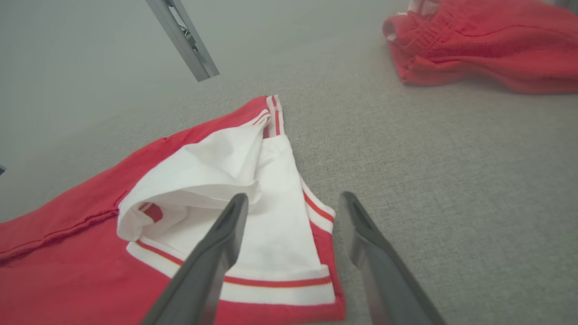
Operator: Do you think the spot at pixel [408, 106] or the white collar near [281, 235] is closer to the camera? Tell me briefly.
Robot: The white collar near [281, 235] is closest.
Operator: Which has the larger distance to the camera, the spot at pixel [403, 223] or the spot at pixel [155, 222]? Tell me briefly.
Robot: Looks like the spot at pixel [155, 222].
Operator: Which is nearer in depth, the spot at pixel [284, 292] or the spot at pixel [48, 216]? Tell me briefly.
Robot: The spot at pixel [284, 292], it seems.
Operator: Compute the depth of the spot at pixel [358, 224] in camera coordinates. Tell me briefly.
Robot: Approximately 8.5 centimetres.
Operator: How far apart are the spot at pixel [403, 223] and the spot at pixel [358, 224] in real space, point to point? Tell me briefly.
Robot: Around 7.0 centimetres, point to point.
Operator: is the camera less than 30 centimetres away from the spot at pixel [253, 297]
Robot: yes
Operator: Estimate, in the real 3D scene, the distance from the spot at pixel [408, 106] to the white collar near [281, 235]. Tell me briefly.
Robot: roughly 15.7 centimetres
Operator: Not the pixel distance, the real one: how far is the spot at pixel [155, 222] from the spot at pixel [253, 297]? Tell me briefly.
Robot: It comes to 9.3 centimetres.
